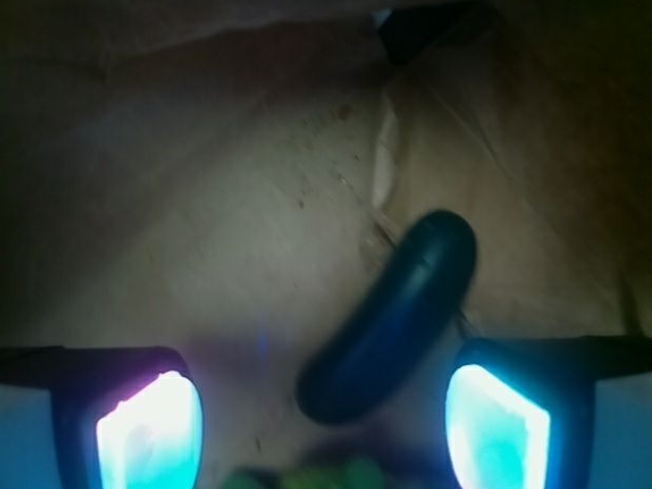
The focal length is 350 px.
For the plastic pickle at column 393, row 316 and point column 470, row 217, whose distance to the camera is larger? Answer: point column 470, row 217
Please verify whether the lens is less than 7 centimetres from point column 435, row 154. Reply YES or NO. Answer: NO
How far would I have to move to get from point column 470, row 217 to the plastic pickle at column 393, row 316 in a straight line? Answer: 5.4 centimetres
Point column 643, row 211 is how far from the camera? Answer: 11.1 centimetres
